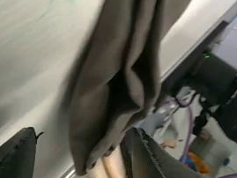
Prompt: Distance of the spot at (225, 107) from camera < 40 inches? Return a boolean.
Response: true

Prompt: camera distance: the spot at (213, 99) less than the spot at (180, 52)? Return a boolean.
Response: false

Prompt: How far off is the spot at (66, 35) from whoever took this picture? A rough figure will do.
Response: 6 inches

Prompt: Estimate depth: the spot at (70, 68). A rough figure will do.
Response: 7 inches

Prompt: Estimate the distance between the camera and the spot at (46, 76). A rough figure will do.
Response: 6 inches

Prompt: What depth does the camera see the spot at (175, 62) at? A rough figure will do.
Response: 18 inches

Prompt: I'm wondering how far the spot at (70, 68) is from the spot at (225, 107). A rough figure will do.
Response: 15 inches

